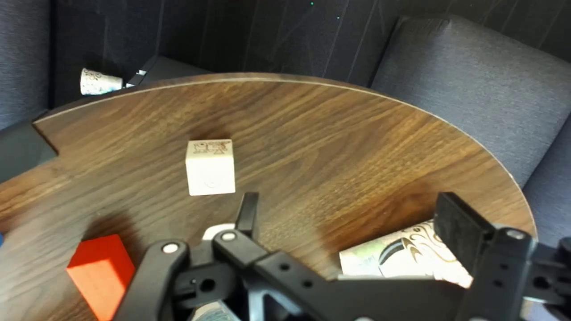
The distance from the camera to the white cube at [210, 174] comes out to 0.218 metres.
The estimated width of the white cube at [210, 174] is 0.031 metres.
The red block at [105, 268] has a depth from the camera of 0.233 metres.
